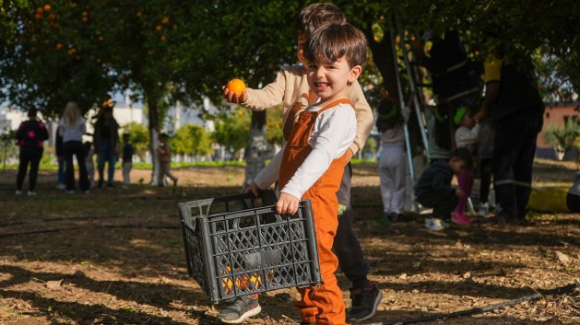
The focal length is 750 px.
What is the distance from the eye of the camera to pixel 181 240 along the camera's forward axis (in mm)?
9008

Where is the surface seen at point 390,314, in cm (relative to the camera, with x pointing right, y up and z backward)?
(66, -100, -489)

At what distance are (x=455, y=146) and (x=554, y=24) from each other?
12.7 ft

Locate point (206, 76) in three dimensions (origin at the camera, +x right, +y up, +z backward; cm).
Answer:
(-183, 187, -1626)

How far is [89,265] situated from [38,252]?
112 centimetres

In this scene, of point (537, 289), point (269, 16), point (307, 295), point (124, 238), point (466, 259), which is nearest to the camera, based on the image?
point (307, 295)

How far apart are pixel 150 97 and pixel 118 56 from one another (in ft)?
5.12

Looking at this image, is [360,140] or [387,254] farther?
[387,254]

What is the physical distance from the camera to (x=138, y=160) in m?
59.0

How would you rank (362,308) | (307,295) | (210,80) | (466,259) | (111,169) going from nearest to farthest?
(307,295), (362,308), (466,259), (210,80), (111,169)

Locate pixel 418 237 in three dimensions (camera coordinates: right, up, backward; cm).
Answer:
(150, -89, -875)

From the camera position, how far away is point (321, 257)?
11.8 ft

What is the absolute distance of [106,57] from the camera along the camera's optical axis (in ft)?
63.8

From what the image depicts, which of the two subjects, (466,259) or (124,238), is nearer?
(466,259)

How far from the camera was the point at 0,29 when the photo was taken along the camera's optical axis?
11010mm

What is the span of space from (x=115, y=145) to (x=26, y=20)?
3.71 m

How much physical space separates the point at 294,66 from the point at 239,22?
8.56 meters

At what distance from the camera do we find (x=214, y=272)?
10.1 feet

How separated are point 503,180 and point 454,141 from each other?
111 centimetres

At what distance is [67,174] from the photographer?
1732 cm

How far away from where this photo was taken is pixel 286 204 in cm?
324

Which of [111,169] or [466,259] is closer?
[466,259]

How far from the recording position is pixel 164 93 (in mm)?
22130
